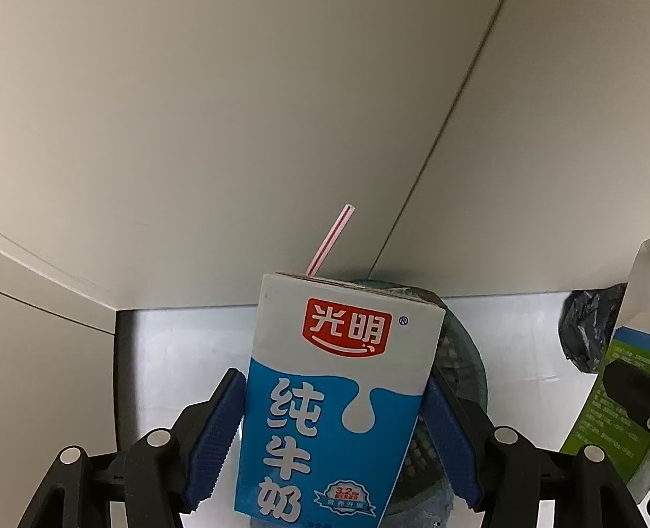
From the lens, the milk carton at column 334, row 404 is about 10.1 centimetres away.
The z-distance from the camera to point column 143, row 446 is 6.4 centimetres.
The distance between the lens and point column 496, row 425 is 53.8 centimetres.
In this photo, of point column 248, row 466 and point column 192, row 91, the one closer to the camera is point column 248, row 466.
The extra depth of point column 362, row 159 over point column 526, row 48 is 9.0 centimetres.
